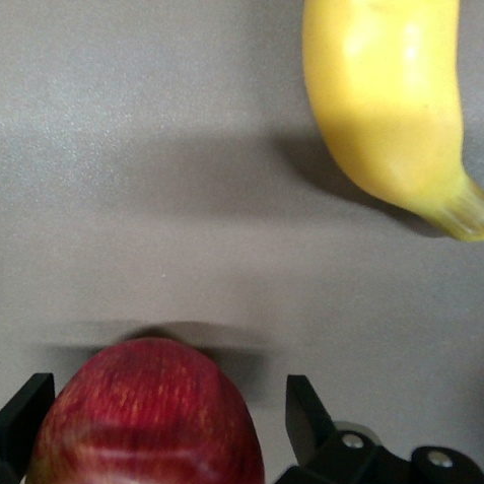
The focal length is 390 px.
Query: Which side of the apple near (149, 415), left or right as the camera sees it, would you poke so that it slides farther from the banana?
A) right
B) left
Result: A
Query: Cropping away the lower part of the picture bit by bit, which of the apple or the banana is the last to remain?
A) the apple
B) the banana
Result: B
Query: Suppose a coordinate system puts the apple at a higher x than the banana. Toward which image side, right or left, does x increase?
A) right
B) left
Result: B
